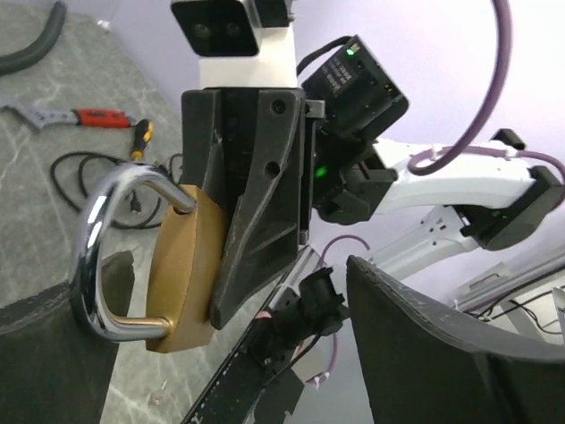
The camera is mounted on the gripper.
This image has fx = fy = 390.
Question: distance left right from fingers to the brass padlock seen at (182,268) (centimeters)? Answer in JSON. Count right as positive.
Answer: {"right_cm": -2.2}

